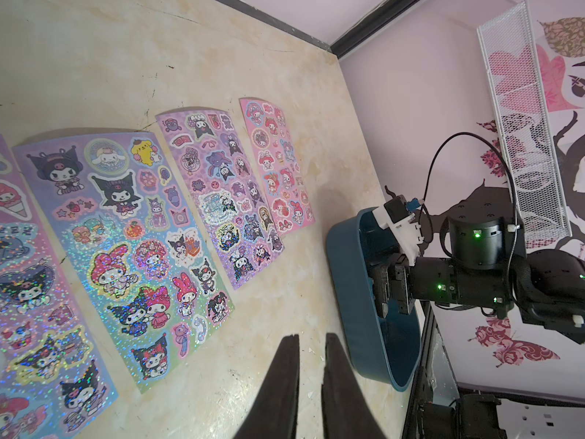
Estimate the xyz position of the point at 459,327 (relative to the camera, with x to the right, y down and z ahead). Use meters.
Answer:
(0.502, 0.302, 0.717)

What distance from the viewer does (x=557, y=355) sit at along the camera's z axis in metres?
0.598

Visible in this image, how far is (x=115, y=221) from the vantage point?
0.185m

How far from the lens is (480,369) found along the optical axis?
0.717 meters

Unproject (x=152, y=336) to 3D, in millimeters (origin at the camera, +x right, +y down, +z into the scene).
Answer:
(-101, 80, 188)

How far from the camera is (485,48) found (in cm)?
48.9

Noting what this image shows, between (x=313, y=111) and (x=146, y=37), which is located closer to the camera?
(x=146, y=37)

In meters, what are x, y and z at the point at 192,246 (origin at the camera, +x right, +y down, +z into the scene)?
(-0.088, 0.022, 0.225)

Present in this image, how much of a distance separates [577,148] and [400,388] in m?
0.583

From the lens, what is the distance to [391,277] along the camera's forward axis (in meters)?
0.329

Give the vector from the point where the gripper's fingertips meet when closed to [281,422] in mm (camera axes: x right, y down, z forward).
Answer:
(-9, -2, -37)

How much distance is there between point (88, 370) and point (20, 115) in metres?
0.154

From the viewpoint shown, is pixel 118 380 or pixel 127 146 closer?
pixel 118 380

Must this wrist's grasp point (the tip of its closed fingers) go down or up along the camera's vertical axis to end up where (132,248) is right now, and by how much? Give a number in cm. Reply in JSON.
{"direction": "up", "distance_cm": 2.7}

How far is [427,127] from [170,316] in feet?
2.181

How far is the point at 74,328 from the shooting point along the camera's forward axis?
159 millimetres

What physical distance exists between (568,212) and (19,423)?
0.840 meters

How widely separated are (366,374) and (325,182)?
0.281 metres

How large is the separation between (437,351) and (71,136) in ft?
2.788

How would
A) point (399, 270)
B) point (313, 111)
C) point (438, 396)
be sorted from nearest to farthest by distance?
point (399, 270) → point (313, 111) → point (438, 396)

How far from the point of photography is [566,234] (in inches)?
20.08

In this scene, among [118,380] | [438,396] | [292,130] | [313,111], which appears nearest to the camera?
[118,380]

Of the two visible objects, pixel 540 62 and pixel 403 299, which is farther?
pixel 540 62

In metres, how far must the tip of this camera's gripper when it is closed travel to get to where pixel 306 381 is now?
0.238

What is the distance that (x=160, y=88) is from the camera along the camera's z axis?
234 mm

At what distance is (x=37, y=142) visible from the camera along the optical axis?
163 mm

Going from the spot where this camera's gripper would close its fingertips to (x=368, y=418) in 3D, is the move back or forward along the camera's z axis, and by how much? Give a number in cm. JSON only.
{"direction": "back", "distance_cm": 3.7}
